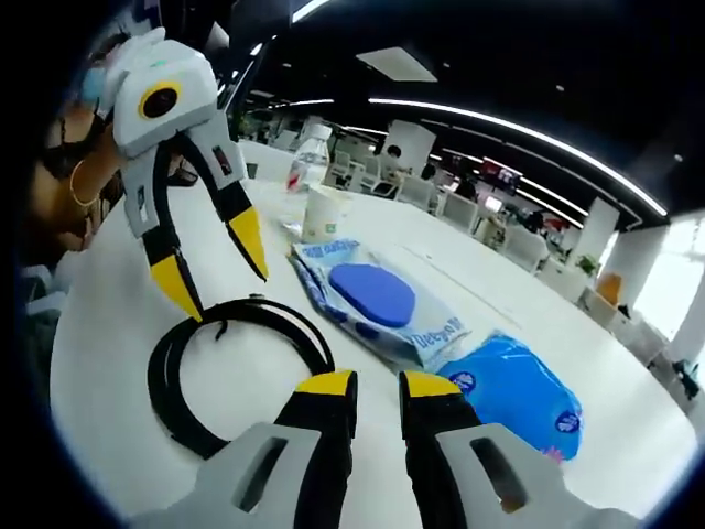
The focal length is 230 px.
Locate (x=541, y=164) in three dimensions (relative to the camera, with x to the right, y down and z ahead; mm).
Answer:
(3414, -2075, 3521)

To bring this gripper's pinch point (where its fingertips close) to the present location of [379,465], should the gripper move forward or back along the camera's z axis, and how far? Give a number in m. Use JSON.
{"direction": "back", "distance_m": 0.023}

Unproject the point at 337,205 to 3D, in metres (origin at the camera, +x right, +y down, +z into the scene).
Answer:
(-0.051, -0.086, 0.320)

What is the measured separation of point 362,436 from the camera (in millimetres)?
122

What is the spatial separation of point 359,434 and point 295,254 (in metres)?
0.225

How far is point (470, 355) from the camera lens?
14.1 cm

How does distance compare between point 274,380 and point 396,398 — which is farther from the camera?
point 396,398

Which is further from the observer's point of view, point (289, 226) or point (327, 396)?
point (289, 226)

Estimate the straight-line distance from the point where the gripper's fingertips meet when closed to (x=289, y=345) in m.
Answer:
0.089

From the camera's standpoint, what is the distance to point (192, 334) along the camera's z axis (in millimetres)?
122

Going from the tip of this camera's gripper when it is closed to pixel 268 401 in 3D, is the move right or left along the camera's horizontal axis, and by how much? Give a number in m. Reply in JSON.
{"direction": "left", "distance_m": 0.079}

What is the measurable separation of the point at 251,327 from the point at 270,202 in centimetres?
38.7

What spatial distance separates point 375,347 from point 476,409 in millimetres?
104

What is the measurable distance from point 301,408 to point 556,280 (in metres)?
3.316

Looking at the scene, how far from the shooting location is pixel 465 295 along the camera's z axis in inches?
14.93

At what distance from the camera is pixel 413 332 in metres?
0.209

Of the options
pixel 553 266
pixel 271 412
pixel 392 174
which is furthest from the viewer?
pixel 392 174

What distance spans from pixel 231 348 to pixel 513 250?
306.8cm

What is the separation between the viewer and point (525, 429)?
101mm

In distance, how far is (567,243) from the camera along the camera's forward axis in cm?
350.3

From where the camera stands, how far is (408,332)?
20.8cm

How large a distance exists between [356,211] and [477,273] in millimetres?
368

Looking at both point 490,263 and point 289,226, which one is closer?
point 289,226

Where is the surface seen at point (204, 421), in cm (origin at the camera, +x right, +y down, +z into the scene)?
(-9.9, 9.1, 8.6)

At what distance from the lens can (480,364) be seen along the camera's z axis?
5.33 inches

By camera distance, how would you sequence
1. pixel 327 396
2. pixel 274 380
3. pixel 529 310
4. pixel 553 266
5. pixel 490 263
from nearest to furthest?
1. pixel 327 396
2. pixel 274 380
3. pixel 529 310
4. pixel 490 263
5. pixel 553 266

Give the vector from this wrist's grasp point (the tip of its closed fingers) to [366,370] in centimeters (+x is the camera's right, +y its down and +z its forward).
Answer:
(-1.7, 2.9, 4.9)
